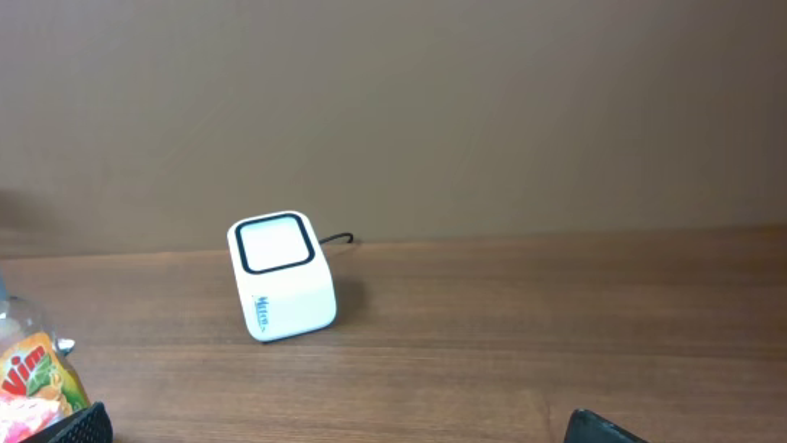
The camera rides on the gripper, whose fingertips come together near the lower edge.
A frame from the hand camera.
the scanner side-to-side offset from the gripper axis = left by 5 centimeters
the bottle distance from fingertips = 28 centimeters
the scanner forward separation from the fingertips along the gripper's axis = 33 centimeters
